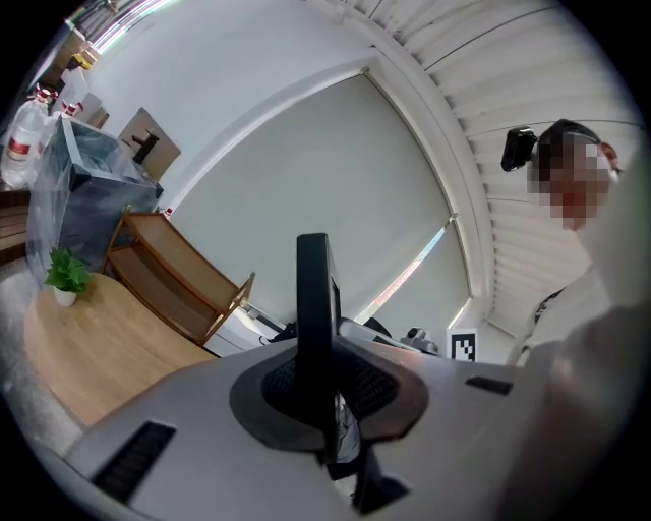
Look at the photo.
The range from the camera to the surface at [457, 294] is 6 ft.
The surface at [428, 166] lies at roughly 4 ft from the camera.
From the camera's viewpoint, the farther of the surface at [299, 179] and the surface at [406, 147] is the surface at [406, 147].
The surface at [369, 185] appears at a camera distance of 4 ft.
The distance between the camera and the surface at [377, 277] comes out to 5 ft.
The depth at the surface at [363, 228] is 4 ft.
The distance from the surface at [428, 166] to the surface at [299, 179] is 4 ft.
